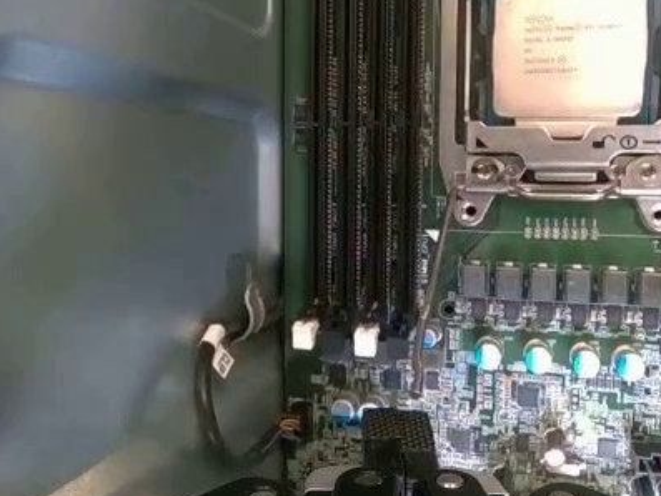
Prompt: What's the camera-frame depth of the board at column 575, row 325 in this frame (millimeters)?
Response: That's 199 millimeters.

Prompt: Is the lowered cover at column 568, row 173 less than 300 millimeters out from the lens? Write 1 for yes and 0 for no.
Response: 1

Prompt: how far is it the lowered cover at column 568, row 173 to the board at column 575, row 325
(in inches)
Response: Roughly 1.8 inches.

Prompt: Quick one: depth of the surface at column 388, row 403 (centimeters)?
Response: Roughly 21.9 centimeters.

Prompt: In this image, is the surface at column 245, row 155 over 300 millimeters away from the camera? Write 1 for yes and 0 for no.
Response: 0

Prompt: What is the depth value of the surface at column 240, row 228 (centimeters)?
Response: It's 20.5 centimeters away.

